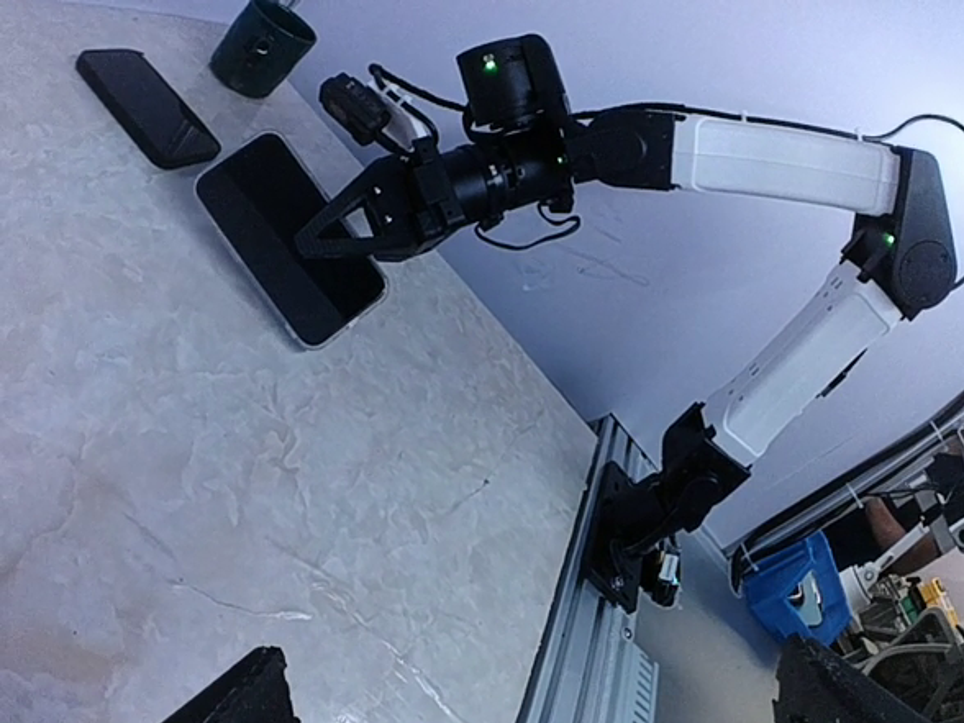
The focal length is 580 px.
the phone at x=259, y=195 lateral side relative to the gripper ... left
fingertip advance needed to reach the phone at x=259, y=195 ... 30 cm
